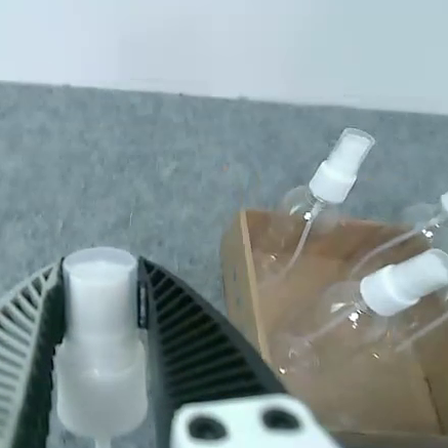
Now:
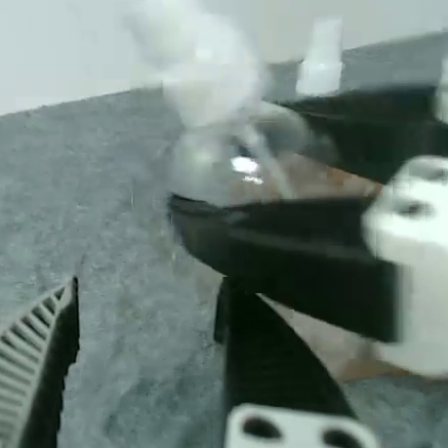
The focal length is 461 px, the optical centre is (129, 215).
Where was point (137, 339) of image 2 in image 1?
hidden
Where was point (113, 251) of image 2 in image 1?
hidden
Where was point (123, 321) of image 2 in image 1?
hidden
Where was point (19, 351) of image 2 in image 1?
on the gripper
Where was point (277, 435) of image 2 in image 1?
on the gripper
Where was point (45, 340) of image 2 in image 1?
on the gripper
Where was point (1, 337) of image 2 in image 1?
on the gripper
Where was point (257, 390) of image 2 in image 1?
on the gripper
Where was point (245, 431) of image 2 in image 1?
on the gripper
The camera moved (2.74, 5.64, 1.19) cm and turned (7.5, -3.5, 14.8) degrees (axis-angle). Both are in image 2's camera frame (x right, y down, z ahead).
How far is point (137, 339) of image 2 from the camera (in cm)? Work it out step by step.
In image 1: hidden, so can't triangulate
Depth by eye: about 26.3 cm
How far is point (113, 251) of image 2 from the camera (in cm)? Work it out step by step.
In image 1: hidden, so can't triangulate
Depth by eye: about 30.9 cm
